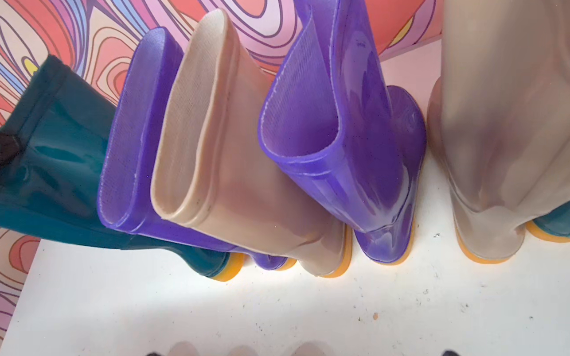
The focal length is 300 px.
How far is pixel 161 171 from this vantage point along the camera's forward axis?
19.6cm

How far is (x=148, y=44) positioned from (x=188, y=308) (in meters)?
0.36

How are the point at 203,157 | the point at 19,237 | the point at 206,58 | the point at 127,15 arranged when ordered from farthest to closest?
the point at 19,237 → the point at 127,15 → the point at 206,58 → the point at 203,157

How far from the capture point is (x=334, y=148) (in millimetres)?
135

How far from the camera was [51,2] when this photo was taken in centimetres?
51.0

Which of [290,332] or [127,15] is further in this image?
[127,15]

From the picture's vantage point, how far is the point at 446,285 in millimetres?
321

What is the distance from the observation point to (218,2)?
19.56 inches

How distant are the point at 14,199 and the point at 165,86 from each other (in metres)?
0.15

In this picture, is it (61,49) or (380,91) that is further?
(61,49)

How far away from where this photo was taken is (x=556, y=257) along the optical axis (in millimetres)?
287

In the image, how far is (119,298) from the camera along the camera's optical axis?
55.1 cm

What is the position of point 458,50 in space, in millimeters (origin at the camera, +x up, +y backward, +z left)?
(82, -206, -121)

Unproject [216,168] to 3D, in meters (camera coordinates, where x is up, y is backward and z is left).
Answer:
(0.005, -0.188, 0.041)

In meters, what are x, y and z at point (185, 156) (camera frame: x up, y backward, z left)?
(0.013, -0.202, 0.065)

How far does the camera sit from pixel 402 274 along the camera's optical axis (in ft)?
1.14

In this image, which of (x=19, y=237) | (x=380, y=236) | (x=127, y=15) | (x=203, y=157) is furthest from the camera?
(x=19, y=237)

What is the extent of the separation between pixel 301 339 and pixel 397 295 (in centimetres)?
13.2

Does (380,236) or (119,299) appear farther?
(119,299)

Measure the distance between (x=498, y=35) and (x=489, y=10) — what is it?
1.4 centimetres

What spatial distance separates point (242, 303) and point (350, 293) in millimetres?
164

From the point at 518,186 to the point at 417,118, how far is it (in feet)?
0.79

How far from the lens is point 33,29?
547mm
